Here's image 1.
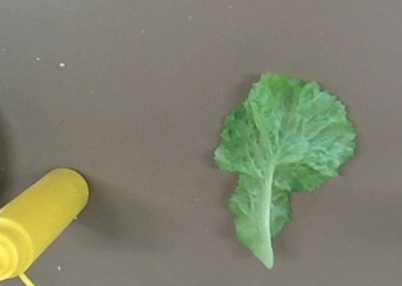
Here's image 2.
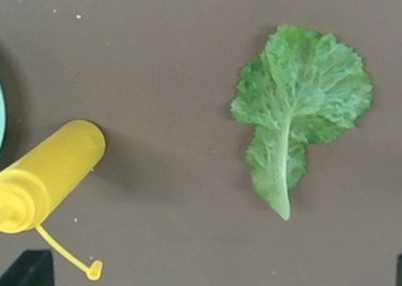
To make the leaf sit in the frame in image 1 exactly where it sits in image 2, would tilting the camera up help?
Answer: no
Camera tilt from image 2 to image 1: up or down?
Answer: up
